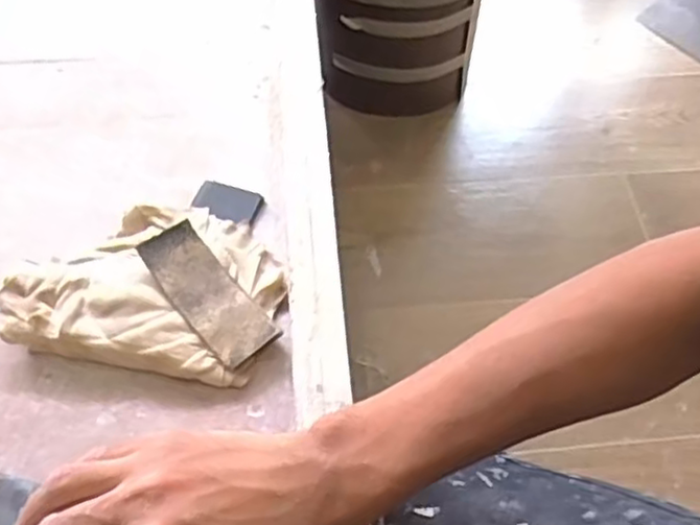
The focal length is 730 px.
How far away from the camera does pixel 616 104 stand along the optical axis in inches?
45.16

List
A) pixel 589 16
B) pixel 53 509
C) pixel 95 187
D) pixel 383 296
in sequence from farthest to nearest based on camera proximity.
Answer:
pixel 589 16 → pixel 383 296 → pixel 95 187 → pixel 53 509

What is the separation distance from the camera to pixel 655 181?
3.488ft

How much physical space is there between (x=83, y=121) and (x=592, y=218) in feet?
2.295

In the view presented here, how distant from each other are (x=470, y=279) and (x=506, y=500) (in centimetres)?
48.2

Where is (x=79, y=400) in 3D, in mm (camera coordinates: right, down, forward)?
(-182, 93, 500)

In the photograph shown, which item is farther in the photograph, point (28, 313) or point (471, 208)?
point (471, 208)

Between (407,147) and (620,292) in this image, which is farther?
(407,147)

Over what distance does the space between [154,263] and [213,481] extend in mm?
216

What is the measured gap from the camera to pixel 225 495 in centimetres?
34.5

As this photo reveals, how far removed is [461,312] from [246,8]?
18.21 inches

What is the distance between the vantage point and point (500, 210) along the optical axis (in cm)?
103.5

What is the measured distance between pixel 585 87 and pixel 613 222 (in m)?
0.270

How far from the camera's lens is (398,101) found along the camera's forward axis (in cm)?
111.7

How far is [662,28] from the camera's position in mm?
1268

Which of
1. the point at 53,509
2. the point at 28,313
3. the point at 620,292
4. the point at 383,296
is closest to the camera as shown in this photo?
the point at 53,509

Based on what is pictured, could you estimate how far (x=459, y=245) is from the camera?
3.298 feet

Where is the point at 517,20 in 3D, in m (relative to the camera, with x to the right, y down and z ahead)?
(0.317, -0.458, 1.379)

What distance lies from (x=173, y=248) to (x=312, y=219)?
0.102 m

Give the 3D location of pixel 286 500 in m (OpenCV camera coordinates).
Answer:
(-0.031, 0.116, 0.356)

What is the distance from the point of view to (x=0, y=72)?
0.649 meters

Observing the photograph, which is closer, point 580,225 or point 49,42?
point 49,42

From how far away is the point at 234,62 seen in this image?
67.1cm
